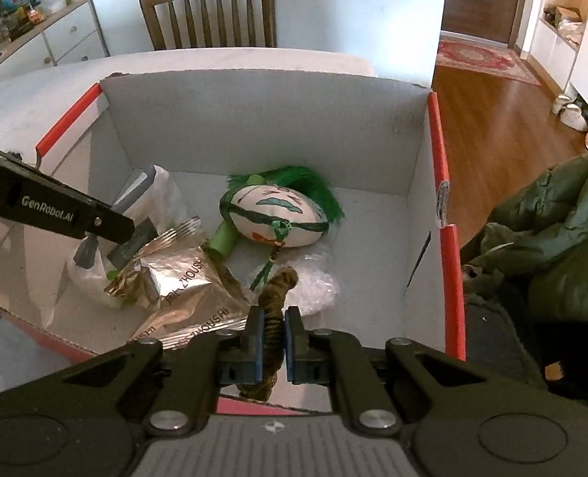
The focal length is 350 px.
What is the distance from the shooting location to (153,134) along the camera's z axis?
30.2 cm

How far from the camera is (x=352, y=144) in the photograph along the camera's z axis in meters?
0.28

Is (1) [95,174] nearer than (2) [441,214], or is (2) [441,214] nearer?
(2) [441,214]

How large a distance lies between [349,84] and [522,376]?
1.329 feet

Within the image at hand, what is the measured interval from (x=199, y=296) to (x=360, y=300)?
11.1 cm

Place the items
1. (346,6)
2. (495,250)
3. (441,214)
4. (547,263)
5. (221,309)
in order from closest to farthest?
(441,214) < (221,309) < (547,263) < (495,250) < (346,6)

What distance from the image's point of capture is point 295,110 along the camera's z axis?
0.26m

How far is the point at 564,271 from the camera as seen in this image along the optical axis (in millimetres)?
410

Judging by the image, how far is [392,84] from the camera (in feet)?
0.74

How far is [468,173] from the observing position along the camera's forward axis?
1.41 metres

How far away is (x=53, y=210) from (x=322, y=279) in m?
0.17

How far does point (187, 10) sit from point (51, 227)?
115.6 centimetres

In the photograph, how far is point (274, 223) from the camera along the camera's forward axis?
219mm

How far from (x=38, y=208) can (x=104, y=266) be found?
0.11 metres

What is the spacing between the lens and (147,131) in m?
0.30

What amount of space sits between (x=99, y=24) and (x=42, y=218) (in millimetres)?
1445

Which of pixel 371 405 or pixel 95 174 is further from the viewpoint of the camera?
pixel 95 174

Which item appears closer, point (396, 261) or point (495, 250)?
point (396, 261)

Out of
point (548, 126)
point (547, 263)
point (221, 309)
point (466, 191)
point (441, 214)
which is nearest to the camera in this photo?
point (441, 214)

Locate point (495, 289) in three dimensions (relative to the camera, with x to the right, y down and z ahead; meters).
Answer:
(0.318, 0.082, 0.495)

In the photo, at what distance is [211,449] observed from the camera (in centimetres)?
4.8

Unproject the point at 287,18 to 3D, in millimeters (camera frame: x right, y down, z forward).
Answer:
(-12, -759, 1065)

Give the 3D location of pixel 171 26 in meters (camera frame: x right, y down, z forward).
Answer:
(-0.409, -0.723, 1.008)
